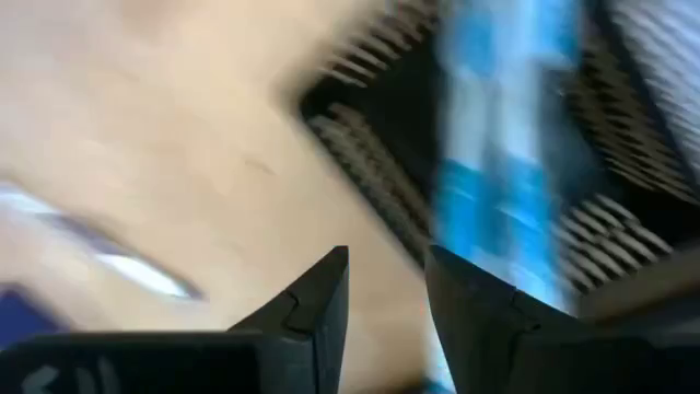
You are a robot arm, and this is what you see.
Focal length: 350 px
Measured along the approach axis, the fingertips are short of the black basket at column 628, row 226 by 5.9 centimeters.
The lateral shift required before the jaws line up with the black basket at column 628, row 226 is 12.4 centimeters right.
